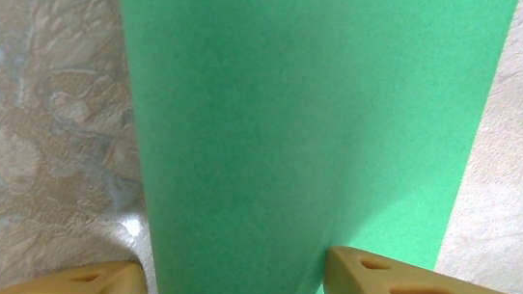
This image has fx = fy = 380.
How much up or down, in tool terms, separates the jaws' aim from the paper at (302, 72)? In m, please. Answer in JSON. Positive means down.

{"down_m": -0.049}

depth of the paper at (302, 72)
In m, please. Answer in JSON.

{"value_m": 0.073}

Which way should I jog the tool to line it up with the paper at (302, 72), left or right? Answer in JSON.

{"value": "right"}

